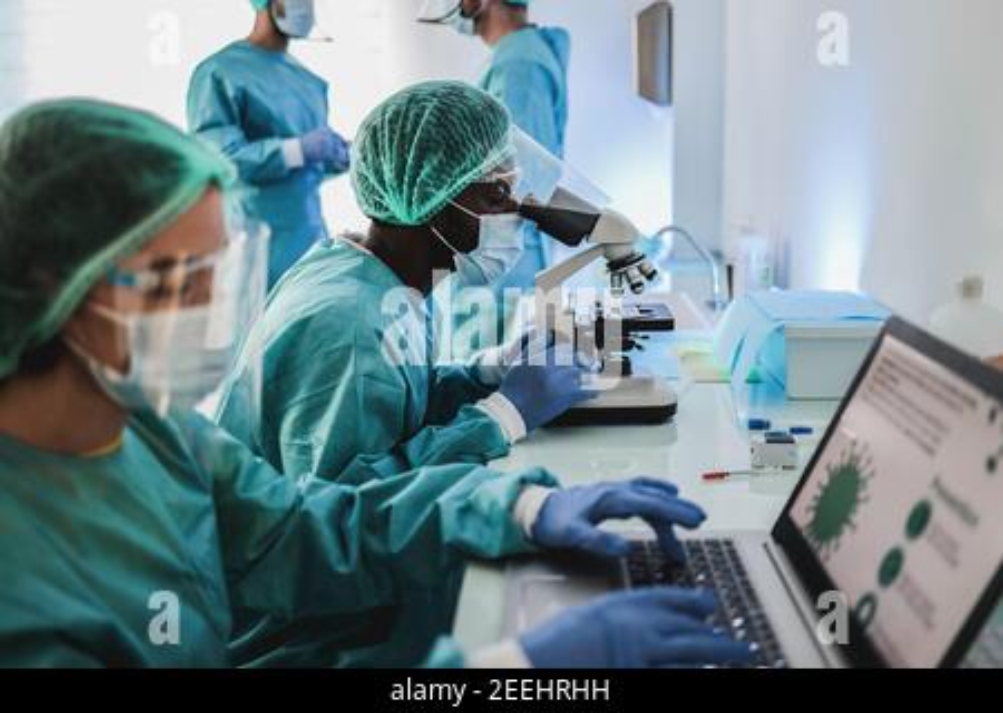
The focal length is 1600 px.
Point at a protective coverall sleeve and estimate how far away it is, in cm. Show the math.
Location: (351, 529)
Opposite edges: (221, 529), (520, 529)
Size in pixels = 520 - 221 = 299 px
Real size ~ 34.1 cm
Distance = focal length * real size / size in pixels = 1600 * 34.1 / 299 = 182.5 cm
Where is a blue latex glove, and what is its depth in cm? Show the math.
Location: (636, 633)
Opposite edges: (520, 640), (752, 645)
Size in pixels = sqrt((752 - 520)**2 + (645 - 640)**2) = 232 px
Real size ~ 21.0 cm
Distance = focal length * real size / size in pixels = 1600 * 21.0 / 232 = 144.8 cm
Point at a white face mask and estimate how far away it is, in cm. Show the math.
Location: (166, 357)
Opposite edges: (88, 368), (235, 346)
Size in pixels = sqrt((235 - 88)**2 + (368 - 346)**2) = 149 px
Real size ~ 14.3 cm
Distance = focal length * real size / size in pixels = 1600 * 14.3 / 149 = 153.6 cm
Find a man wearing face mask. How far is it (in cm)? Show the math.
Location: (386, 324)
Opposite edges: (351, 662), (449, 83)
Size in pixels = sqrt((449 - 351)**2 + (662 - 83)**2) = 587 px
Real size ~ 81.9 cm
Distance = focal length * real size / size in pixels = 1600 * 81.9 / 587 = 223.2 cm
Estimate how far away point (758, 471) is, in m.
2.042
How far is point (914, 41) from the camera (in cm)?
249.3
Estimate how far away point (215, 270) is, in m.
1.560
